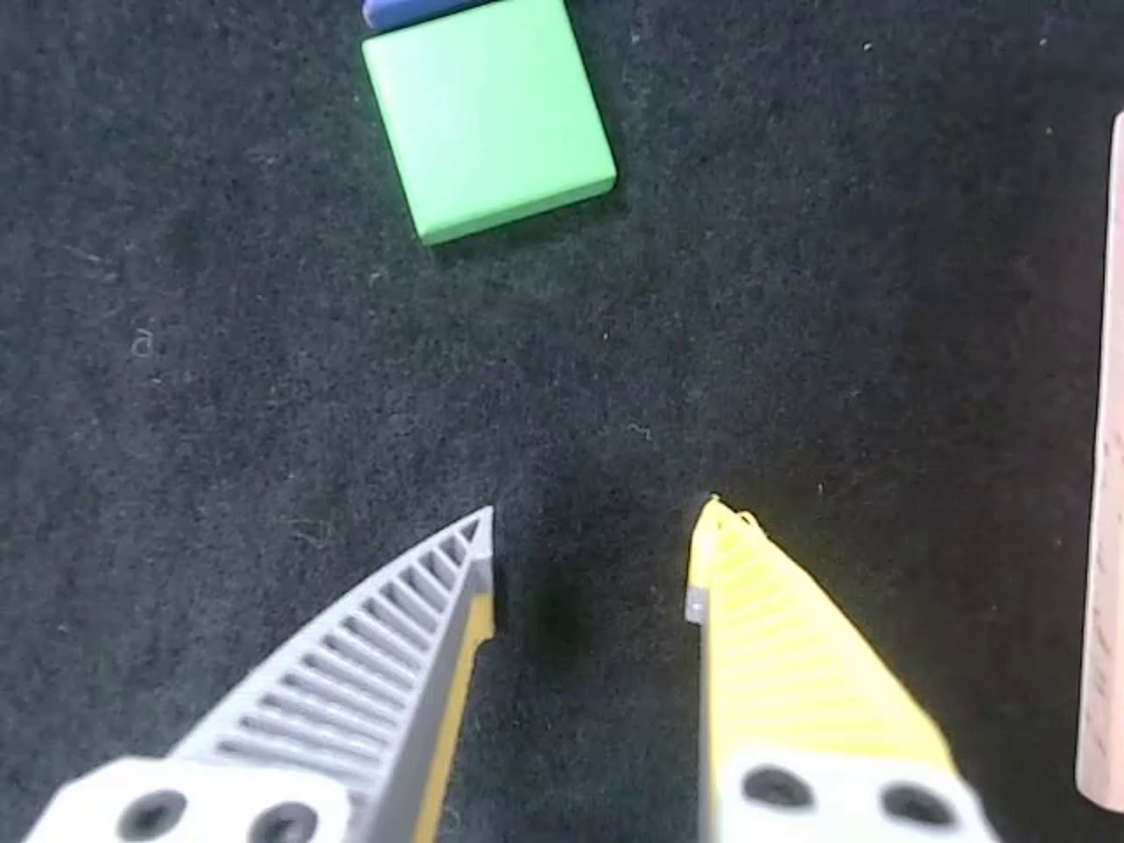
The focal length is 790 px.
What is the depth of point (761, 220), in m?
0.156
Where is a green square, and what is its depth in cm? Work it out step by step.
Position in the image: (487, 118)
Edge pixels: (392, 145), (588, 84)
Apparent size = √((588 − 392)² + (145 − 84)²) = 205 px
Real size ≈ 3.8 cm
Distance = focal length × real size ÷ apparent size = 790 × 3.8 ÷ 205 = 14.6 cm
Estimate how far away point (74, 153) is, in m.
0.163
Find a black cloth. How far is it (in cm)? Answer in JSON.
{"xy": [879, 264], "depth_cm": 15.5}
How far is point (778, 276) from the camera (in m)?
0.156
